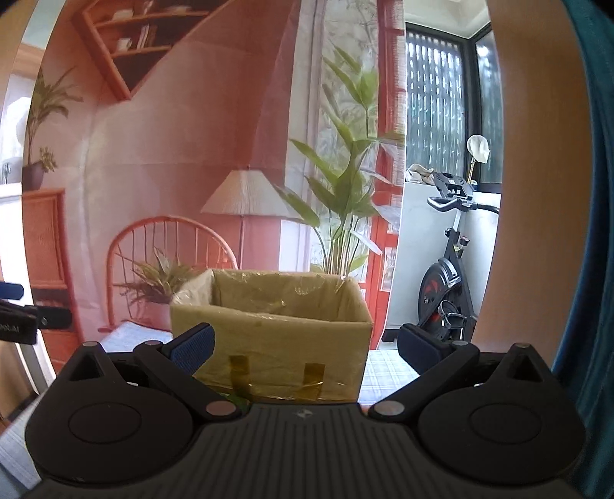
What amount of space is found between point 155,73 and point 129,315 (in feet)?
2.296

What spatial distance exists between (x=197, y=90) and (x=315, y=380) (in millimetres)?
734

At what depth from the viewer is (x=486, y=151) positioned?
1510mm

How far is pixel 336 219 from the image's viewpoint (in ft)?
2.707

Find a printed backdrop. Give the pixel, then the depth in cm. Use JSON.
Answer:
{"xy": [191, 153], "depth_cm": 67.9}

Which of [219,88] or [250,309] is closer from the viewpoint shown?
[250,309]

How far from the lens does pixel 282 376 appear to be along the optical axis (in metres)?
0.395

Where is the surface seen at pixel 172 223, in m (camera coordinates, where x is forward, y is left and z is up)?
(0.708, 0.349, 0.085)

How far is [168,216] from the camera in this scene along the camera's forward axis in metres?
0.700

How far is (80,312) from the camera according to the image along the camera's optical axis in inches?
26.45

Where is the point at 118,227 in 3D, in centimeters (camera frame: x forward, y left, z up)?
(66.6, 51.0, 7.7)

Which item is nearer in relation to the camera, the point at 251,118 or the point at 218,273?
the point at 218,273

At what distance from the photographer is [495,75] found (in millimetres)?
1377

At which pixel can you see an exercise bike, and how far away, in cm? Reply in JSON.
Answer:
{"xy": [449, 283], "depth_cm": 133.9}

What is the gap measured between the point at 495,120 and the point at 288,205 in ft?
5.633

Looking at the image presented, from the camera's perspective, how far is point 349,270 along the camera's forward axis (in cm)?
86.6

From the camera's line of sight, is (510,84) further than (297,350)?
Yes

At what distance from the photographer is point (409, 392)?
61 millimetres

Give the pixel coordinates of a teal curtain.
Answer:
(598,230)

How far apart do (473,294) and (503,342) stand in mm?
1057
